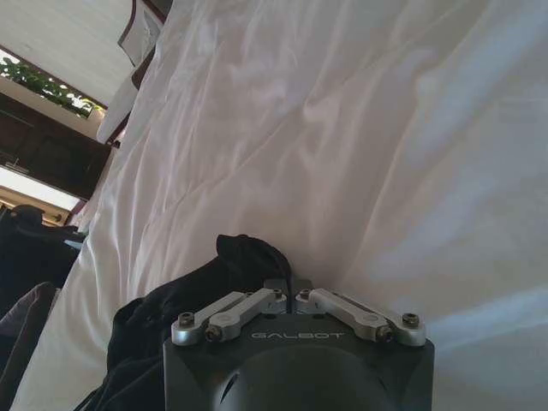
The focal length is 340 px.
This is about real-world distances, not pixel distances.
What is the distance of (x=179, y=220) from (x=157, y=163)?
21.2cm

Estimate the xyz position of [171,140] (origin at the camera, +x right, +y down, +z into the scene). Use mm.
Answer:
(-158, -109, 537)

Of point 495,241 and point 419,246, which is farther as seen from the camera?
point 419,246

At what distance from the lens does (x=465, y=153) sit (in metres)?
0.165

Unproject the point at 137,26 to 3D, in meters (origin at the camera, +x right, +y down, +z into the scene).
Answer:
(-1.238, -1.704, 3.092)

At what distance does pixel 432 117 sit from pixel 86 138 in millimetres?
5066

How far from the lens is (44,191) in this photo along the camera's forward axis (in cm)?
416.3

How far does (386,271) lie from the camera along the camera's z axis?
17.3cm

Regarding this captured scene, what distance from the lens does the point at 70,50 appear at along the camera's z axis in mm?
3421

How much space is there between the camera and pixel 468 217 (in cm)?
15.3

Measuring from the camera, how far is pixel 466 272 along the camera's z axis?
5.68 inches

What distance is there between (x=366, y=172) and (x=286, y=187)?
0.071 meters

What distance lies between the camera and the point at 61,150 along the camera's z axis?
423.4 centimetres

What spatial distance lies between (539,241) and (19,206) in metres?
3.669

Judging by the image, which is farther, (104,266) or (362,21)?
(104,266)

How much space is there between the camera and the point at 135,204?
546 mm

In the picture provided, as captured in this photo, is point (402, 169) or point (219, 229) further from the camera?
point (219, 229)
